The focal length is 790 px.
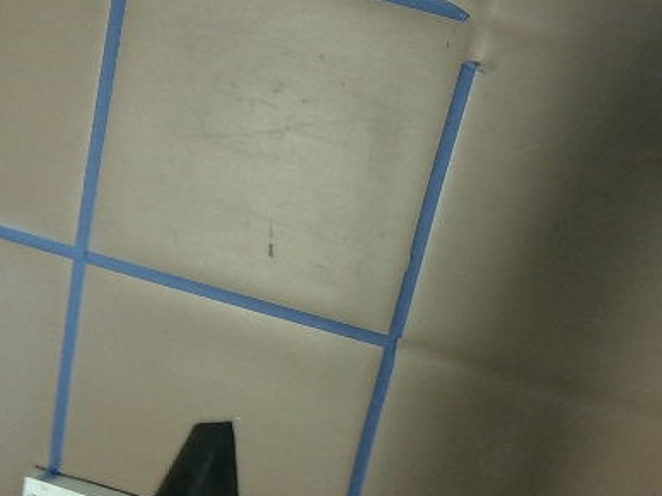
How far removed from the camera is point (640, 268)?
0.520 m

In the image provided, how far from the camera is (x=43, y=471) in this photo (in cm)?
67.6

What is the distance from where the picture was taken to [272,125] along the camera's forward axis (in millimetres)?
545

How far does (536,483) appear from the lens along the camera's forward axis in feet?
1.922

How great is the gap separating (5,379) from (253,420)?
0.663ft

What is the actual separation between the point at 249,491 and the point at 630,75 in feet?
1.385

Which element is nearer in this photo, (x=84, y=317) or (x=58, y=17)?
(x=58, y=17)

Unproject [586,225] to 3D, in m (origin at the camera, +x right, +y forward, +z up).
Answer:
(0.171, 0.519, 0.015)

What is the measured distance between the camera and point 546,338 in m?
0.550

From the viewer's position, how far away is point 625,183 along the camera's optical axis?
0.505 meters

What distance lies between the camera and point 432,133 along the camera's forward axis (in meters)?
0.523

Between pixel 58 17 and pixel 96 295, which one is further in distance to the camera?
pixel 96 295

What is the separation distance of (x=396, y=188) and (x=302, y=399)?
0.592 feet

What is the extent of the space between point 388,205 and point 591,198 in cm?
13.7

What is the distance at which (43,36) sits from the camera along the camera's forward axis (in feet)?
1.841

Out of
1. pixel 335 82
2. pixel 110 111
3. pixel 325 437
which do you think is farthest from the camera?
pixel 325 437

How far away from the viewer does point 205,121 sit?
555 mm

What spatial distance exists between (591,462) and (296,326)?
9.29 inches

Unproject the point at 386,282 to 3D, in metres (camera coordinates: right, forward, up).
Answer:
(0.040, 0.563, -0.024)

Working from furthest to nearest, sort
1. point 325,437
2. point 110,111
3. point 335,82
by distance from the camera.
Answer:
point 325,437
point 110,111
point 335,82

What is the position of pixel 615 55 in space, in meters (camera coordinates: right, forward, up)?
(0.180, 0.481, 0.122)

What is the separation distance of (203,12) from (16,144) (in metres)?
0.175
